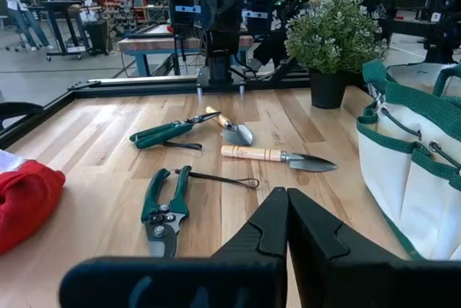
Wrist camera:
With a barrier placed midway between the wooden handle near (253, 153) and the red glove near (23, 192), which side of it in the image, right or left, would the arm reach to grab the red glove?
Left
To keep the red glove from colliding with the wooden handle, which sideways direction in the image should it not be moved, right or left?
Right
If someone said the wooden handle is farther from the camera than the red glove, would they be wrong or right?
Right
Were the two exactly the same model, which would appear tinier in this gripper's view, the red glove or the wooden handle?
The wooden handle
